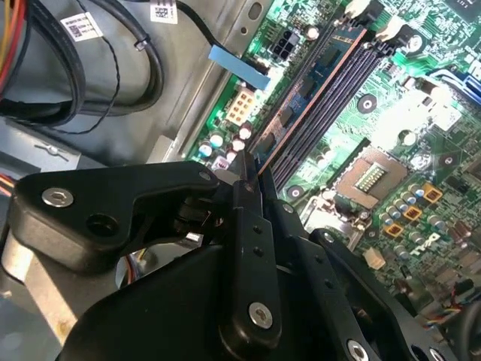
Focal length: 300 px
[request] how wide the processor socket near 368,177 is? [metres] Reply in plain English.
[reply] The real width of the processor socket near 368,177 is roughly 0.039 m.
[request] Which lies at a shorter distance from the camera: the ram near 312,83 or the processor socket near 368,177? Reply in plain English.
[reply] Between the ram near 312,83 and the processor socket near 368,177, the one closer to the camera is the ram.
